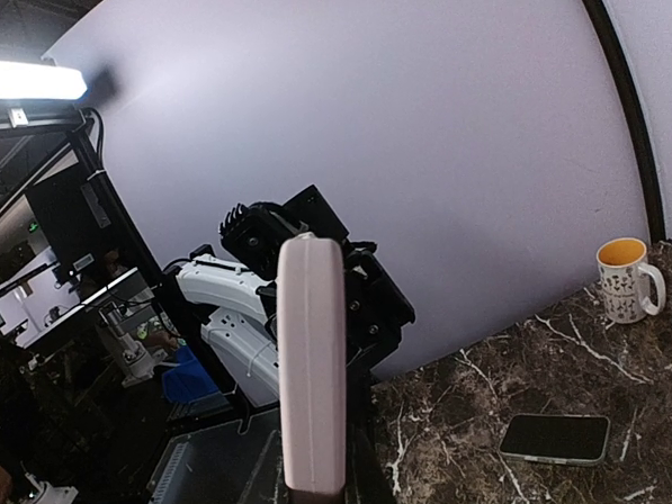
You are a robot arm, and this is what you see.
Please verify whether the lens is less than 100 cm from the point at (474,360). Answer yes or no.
Yes.
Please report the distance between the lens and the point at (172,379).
The depth is 93.5 cm.
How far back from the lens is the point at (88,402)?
About 283.9 cm.
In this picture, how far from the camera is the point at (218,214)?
Close to 67.6 cm.
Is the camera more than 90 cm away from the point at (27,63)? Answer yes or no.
No.
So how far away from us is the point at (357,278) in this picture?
26.4 cm or so.
